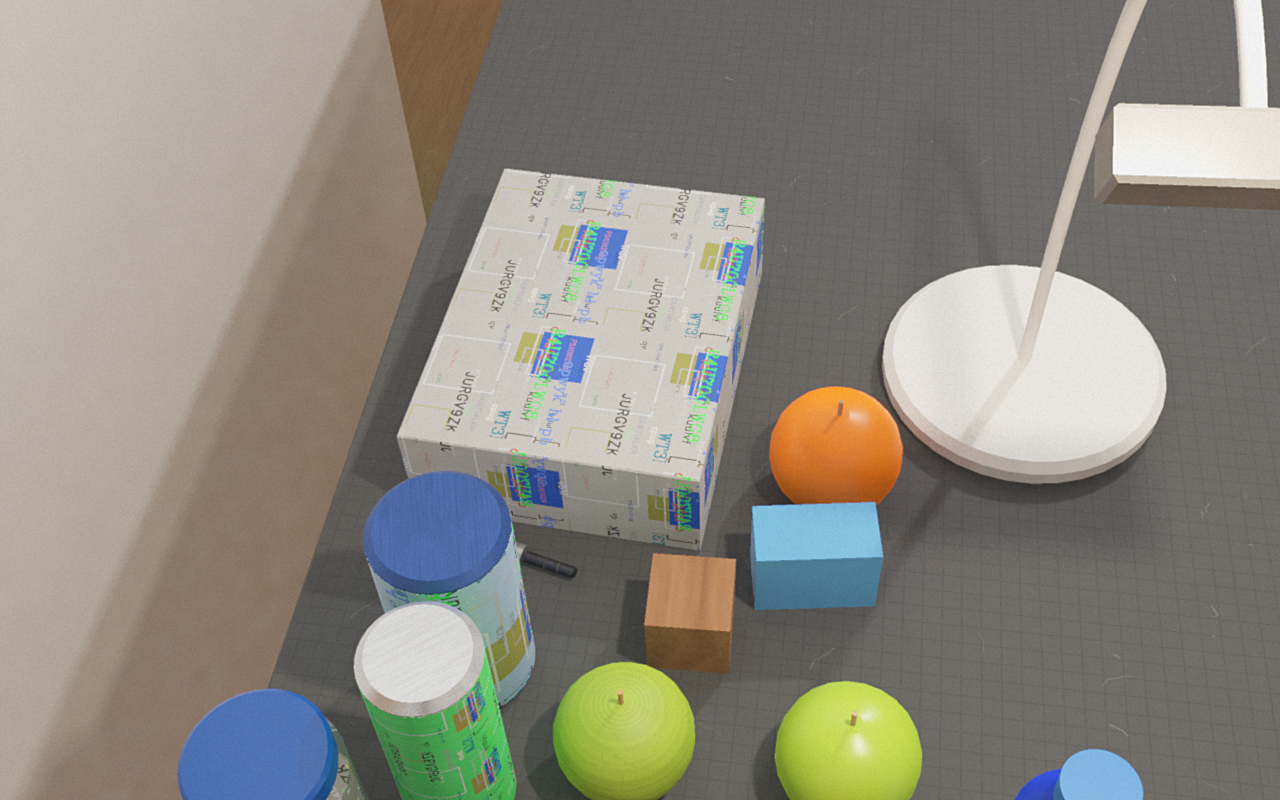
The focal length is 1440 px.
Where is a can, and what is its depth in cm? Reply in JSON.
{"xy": [435, 704], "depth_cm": 57.2}
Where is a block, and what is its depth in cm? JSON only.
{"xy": [815, 556], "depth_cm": 71.1}
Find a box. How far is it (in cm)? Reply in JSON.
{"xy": [593, 354], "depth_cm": 77.8}
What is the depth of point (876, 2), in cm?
107.5
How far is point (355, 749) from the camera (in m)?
0.705
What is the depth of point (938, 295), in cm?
85.9
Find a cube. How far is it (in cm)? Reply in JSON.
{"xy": [690, 613], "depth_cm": 69.9}
